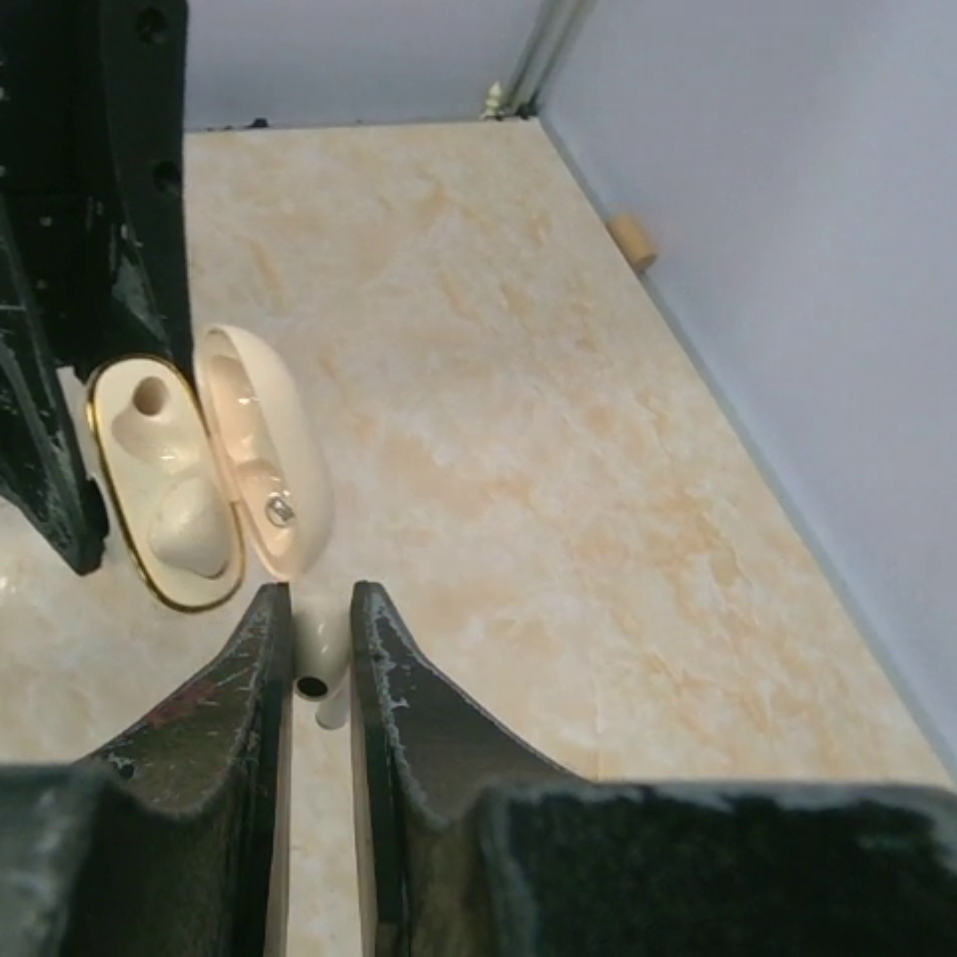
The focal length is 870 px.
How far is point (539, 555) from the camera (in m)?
0.578
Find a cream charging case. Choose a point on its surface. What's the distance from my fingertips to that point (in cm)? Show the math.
Where the fingertips would meet: pixel (328, 603), depth ≈ 14.9 cm
Cream charging case: pixel (218, 483), depth ≈ 17.2 cm
Forward = object depth - fingertip depth = 17.2 - 14.9 = 2.3 cm
Right of the fingertips ≈ -2.2 cm
Down from the fingertips ≈ -2.1 cm
Straight-line distance = sqrt(forward^2 + right^2 + down^2) = sqrt(2.3^2 + (-2.2)^2 + (-2.1)^2) = 3.8 cm
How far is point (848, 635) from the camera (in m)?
0.611
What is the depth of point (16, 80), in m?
0.190
